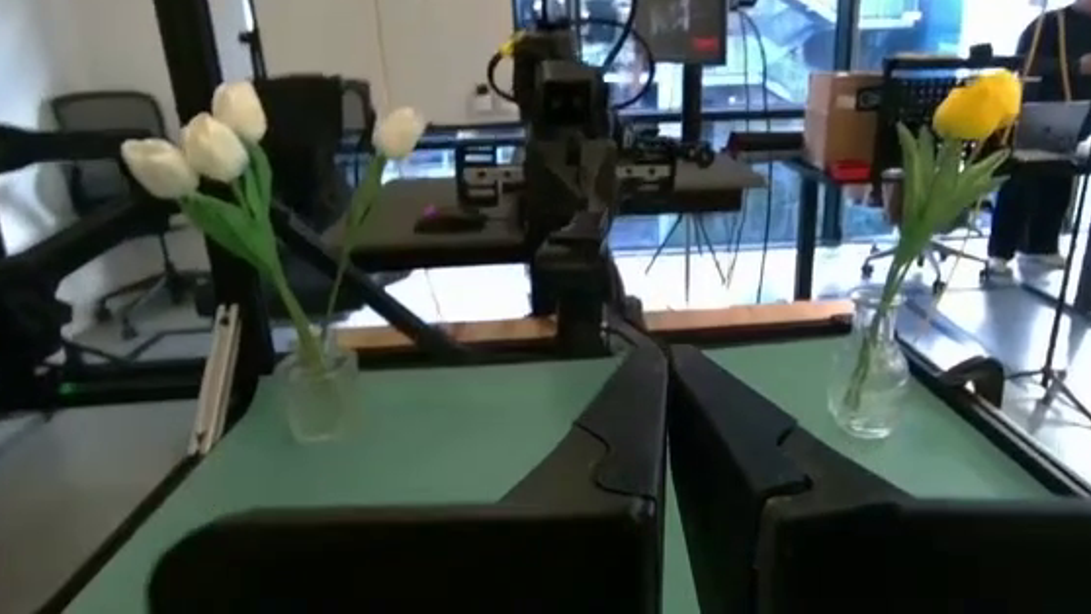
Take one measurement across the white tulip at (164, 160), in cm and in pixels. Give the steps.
Physical span ≈ 3.3 cm
Edges: (141, 184), (177, 148)
Span in the image = √((177 - 141)² + (184 - 148)²) = 51 px
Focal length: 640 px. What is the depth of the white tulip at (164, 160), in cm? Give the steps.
Distance = focal length × physical span / span in the image = 640 × 3.3 / 51 = 41.4 cm
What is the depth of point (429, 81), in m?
3.04
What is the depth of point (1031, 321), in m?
2.87
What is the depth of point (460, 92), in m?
3.08
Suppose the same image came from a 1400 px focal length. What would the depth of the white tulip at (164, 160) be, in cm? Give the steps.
Distance = focal length × physical span / span in the image = 1400 × 3.3 / 51 = 90.6 cm
